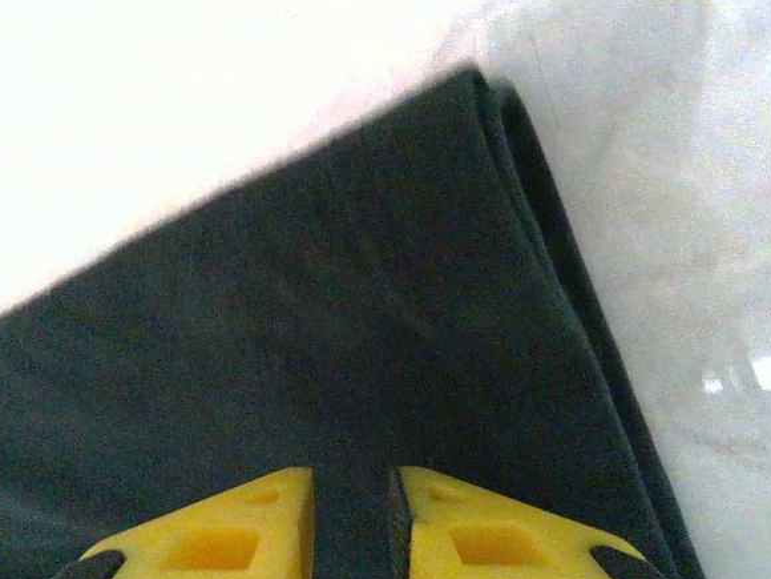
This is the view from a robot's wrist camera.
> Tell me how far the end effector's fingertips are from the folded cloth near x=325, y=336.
30 millimeters
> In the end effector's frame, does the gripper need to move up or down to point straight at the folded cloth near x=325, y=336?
up
